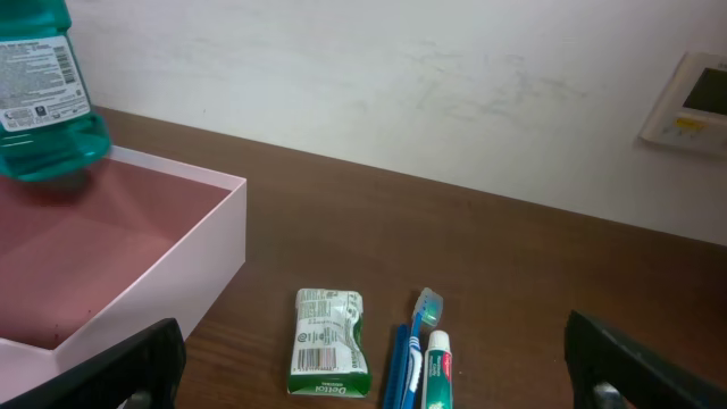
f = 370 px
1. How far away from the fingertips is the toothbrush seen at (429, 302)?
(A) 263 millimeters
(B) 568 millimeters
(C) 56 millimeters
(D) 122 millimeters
A
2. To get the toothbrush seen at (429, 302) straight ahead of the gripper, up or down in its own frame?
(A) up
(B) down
B
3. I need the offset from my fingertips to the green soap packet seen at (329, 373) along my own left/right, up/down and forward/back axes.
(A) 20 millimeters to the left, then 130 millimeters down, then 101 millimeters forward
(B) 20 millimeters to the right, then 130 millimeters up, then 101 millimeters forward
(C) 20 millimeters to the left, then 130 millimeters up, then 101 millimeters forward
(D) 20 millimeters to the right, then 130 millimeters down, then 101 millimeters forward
A
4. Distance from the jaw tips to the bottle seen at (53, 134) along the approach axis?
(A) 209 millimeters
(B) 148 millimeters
A
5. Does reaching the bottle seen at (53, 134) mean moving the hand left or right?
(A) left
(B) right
A
